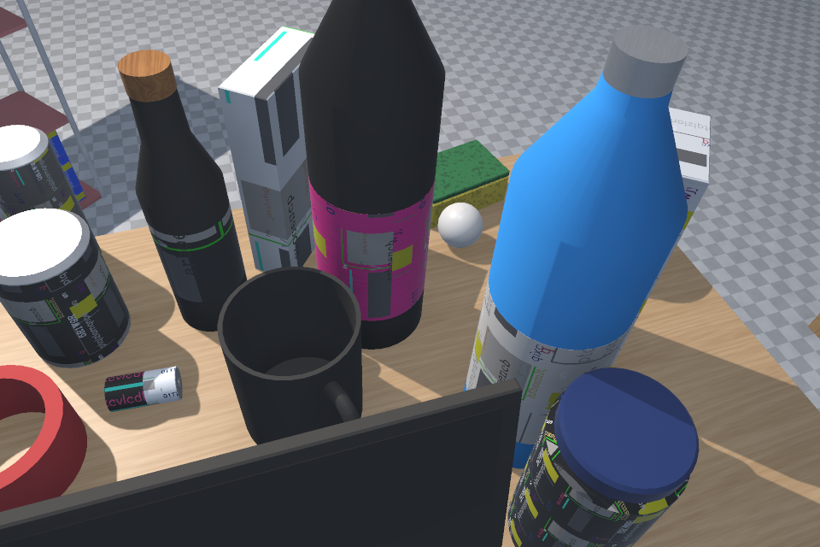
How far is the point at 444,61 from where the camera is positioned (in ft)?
7.316

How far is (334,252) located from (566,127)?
0.209 m

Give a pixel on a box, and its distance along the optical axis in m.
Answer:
(272,149), 0.456 m

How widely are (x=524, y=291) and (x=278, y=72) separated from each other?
0.247 metres

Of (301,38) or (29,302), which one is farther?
(301,38)

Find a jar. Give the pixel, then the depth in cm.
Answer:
[604, 463], 30.6 cm

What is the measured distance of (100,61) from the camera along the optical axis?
6.985 feet

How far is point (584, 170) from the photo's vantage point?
0.277 metres

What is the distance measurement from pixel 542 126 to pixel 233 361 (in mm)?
1785

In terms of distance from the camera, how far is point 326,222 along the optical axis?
1.403 ft

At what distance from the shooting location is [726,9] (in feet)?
8.538

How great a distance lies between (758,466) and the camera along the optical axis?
471mm

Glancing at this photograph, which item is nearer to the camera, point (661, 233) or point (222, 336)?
point (661, 233)

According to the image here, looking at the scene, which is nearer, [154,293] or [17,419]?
[17,419]

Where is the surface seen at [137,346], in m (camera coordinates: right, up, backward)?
(-0.224, -0.060, -0.514)

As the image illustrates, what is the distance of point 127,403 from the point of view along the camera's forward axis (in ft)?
1.516

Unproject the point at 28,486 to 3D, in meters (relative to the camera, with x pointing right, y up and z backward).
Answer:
(-0.244, -0.137, -0.401)

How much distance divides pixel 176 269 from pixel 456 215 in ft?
0.811

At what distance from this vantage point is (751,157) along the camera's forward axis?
194.7 cm
